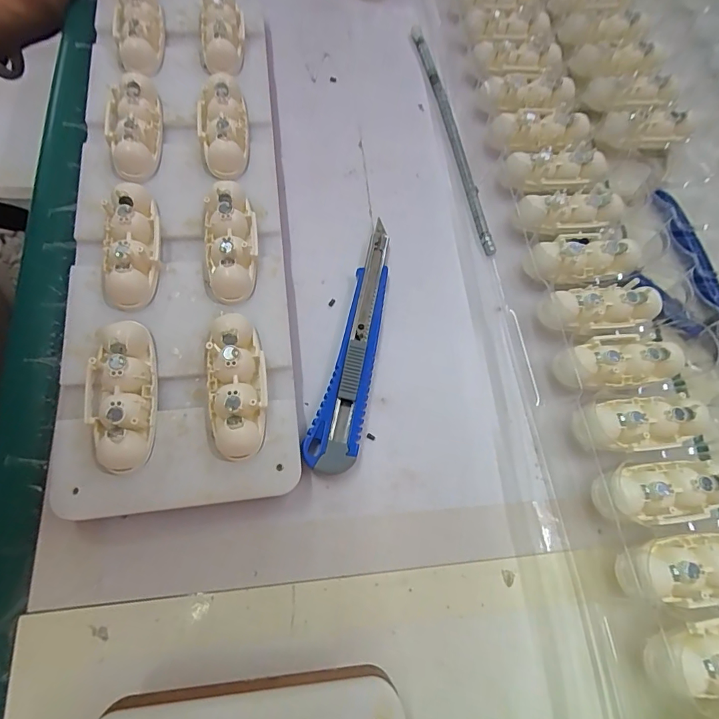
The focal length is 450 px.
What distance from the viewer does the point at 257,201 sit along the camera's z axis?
0.748 feet

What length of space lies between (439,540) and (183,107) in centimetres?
26.4

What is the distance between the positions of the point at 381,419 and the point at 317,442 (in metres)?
0.035

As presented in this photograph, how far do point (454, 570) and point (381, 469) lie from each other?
5.5 centimetres

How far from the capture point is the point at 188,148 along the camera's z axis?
23.6cm

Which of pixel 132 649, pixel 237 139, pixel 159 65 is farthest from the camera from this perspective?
pixel 159 65

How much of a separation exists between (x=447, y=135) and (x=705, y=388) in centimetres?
20.7

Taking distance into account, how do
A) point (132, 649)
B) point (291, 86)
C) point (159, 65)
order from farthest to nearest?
1. point (291, 86)
2. point (159, 65)
3. point (132, 649)

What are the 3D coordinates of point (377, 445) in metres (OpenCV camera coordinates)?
(0.008, 0.042, 0.217)

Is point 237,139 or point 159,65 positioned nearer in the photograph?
point 237,139

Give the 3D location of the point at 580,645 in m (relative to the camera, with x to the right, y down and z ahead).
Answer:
(0.098, 0.126, 0.200)

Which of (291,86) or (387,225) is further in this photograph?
(291,86)

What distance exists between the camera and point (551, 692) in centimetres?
19.4

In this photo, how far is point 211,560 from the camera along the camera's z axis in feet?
0.629

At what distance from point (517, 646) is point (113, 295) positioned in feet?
0.777

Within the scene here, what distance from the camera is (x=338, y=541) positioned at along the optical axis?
0.657 feet

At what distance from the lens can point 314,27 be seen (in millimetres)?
305

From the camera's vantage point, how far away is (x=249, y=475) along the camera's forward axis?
0.623 feet

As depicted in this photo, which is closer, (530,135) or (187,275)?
(187,275)

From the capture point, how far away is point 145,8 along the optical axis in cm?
25.0

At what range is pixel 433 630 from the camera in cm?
19.4

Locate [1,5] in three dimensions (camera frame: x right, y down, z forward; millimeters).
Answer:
(-235, -233, 286)

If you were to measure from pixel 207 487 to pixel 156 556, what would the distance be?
37mm
